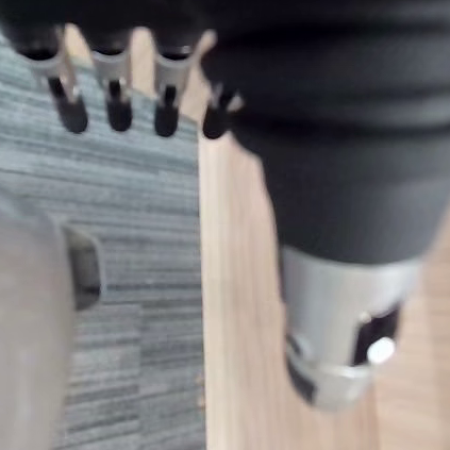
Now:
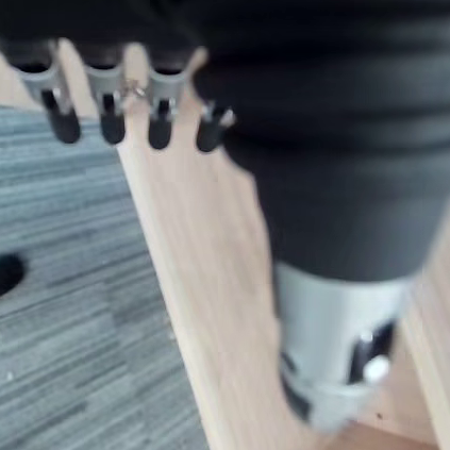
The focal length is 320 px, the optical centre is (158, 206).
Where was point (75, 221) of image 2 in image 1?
[131, 223]
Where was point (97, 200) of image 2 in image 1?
[161, 208]
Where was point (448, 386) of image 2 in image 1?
out of view
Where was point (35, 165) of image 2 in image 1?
[110, 147]
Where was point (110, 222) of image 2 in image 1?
[168, 238]
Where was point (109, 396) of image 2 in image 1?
out of view
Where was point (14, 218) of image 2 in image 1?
[69, 197]
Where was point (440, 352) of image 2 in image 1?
out of view
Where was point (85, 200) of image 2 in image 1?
[149, 204]
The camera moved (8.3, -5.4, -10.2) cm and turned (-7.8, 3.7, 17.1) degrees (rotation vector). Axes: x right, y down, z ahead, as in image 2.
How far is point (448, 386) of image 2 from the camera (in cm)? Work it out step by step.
In image 1: out of view, so can't triangulate
Depth ≈ 29.5 cm
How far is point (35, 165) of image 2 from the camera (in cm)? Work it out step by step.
In image 1: (110, 147)
Lens distortion: small
Without the rotation = (110, 147) rotated by (7.8, -3.7, -17.1) degrees = (64, 121)
Parallax in y = 121 − 165 = -44 px
Pixels from centre = 121 − 206 = -85 px
Depth = (focal length × move down − pixels from centre × move ahead) ÷ parallax = (320 × (-5.4) − (-85) × (-10.2)) ÷ (-44) = (-1728 − 867) ÷ (-44) = -2595 ÷ (-44) = 59.0 cm
